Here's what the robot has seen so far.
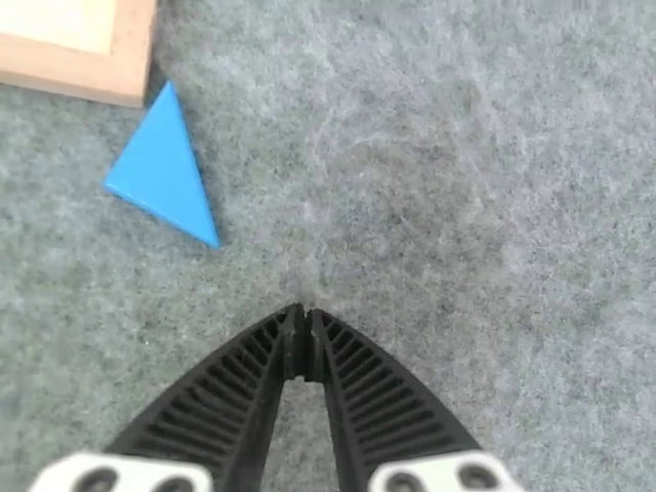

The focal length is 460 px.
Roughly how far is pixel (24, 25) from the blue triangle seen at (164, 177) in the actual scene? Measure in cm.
5.4 centimeters.
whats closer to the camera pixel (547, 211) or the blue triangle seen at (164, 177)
The blue triangle seen at (164, 177).
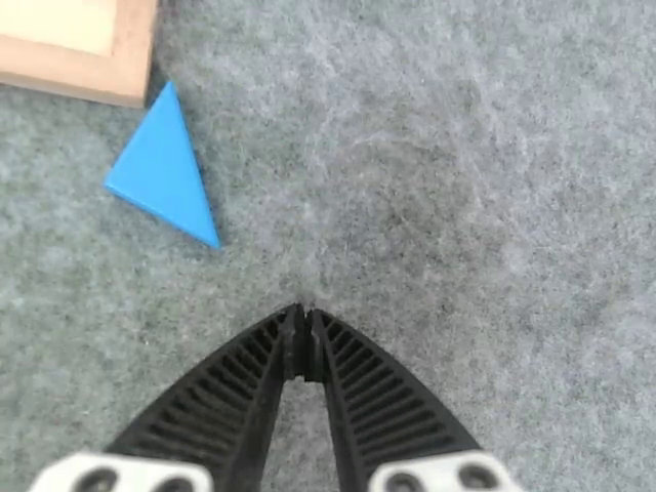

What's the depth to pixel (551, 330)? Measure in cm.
18.3 centimeters.
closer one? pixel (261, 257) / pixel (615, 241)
Pixel (261, 257).
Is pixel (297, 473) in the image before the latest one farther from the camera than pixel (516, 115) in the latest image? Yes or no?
No.
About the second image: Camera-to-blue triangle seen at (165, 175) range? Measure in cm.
13.0 centimeters.
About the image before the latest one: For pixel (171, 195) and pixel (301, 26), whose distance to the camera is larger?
Pixel (301, 26).
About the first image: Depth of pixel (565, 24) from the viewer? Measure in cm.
19.8 centimeters.
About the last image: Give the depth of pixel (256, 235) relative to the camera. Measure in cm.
14.6 centimeters.
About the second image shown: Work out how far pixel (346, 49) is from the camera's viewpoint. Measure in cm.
16.3 centimeters.
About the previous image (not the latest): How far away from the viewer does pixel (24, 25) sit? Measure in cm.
12.4 centimeters.
